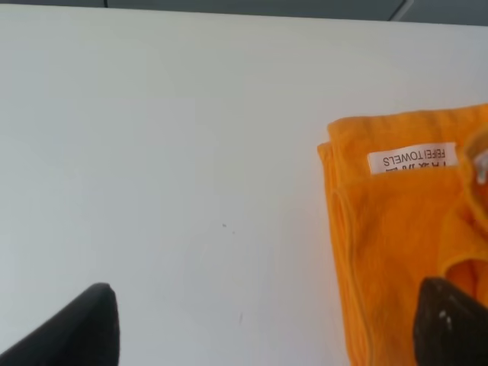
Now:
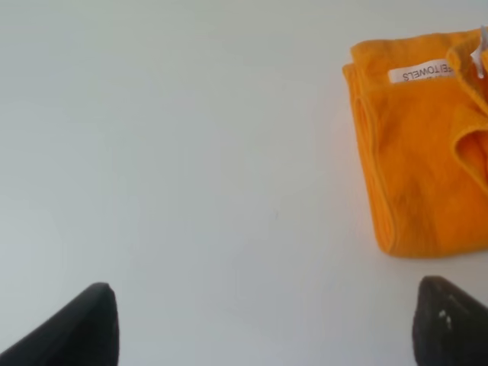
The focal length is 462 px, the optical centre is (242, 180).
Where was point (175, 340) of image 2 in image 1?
out of view
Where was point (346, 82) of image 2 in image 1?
[320, 161]
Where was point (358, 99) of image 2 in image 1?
[334, 191]
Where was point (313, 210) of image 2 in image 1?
[278, 316]
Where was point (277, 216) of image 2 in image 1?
[237, 323]
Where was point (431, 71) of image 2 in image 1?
[414, 157]
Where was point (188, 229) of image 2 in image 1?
[130, 342]
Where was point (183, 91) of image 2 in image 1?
[130, 166]
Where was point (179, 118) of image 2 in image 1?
[124, 201]
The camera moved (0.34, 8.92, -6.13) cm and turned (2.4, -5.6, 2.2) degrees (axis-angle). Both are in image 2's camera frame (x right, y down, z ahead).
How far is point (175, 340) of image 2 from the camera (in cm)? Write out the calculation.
Match in image 1: out of view, so can't triangulate
Depth ≈ 36.9 cm
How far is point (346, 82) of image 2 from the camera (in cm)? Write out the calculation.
Match in image 1: (320, 161)
Lens distortion: small
Without the rotation = (320, 161) rotated by (-2.4, 5.6, -2.2) degrees = (367, 176)
Shift in y = 176 - 82 = 94 px
Pixels from centre = 176 - 180 = -4 px
Depth = (focal length × move down - pixels from centre × move ahead) / shift = (462 × 8.92 - (-4) × (-6.13)) / 94 = (4121.04 - 24.52) / 94 = 4096.52 / 94 = 43.6 cm
